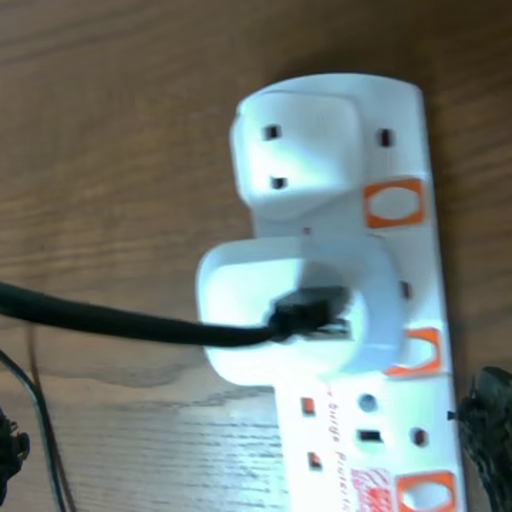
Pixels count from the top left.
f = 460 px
**Is the fingertip distance to the white adapter at pixel (329, 128) shorter than 7 centimeters?
a) Yes b) No**
b) No

